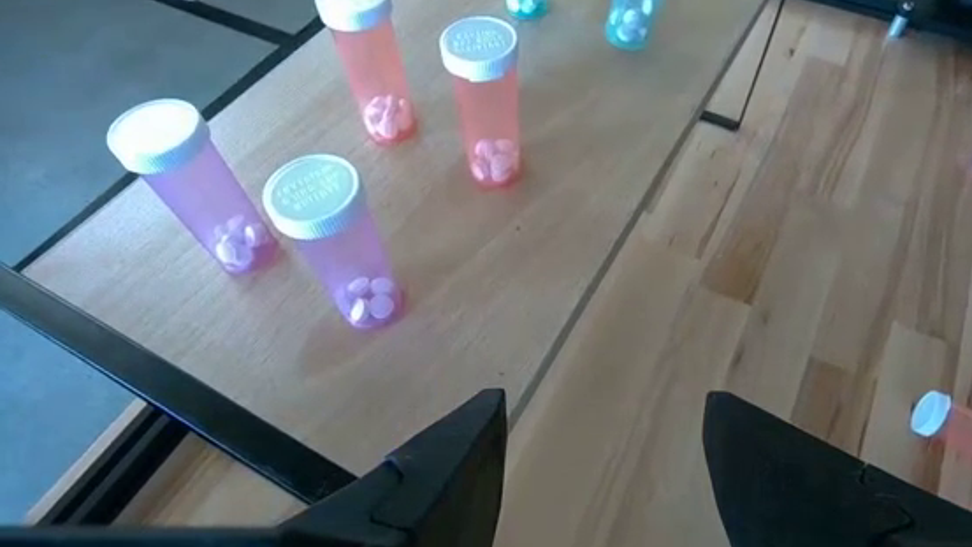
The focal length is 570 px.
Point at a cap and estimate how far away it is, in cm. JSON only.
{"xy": [480, 36], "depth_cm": 19.4}
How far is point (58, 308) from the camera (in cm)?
17.1
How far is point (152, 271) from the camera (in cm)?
21.7
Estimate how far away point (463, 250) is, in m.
0.222
